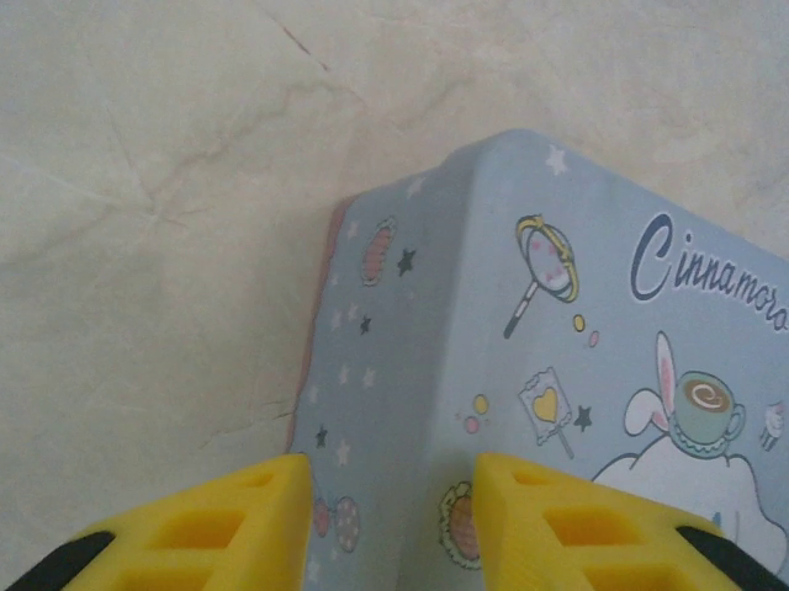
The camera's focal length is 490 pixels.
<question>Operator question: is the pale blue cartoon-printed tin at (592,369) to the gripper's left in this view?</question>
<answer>No</answer>
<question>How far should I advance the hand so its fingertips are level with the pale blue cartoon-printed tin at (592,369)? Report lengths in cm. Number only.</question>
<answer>2.5</answer>
